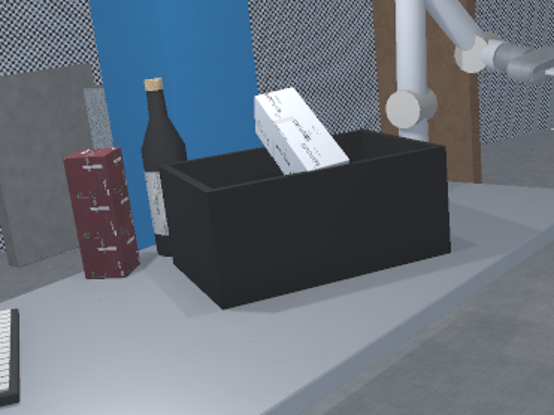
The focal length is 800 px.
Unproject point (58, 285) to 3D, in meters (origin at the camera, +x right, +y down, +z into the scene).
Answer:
(-0.355, 0.128, 1.312)

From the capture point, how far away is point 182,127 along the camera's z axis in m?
2.418

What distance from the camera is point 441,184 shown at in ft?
4.011

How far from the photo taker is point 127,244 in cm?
132.8

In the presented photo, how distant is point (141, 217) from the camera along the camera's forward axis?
2626 millimetres

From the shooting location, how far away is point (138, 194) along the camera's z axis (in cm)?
260.5

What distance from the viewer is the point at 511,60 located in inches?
58.41

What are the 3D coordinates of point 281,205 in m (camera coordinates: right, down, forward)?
(0.006, -0.003, 1.127)

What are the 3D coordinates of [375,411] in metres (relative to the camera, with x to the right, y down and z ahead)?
(0.260, 0.537, 2.094)

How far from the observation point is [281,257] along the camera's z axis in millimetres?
1142

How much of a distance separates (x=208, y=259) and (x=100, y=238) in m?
0.249

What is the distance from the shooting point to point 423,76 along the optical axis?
61.47 inches

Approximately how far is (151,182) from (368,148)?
1.249 ft

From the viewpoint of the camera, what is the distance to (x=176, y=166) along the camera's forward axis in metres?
1.314

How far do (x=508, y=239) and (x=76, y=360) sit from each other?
2.290 ft
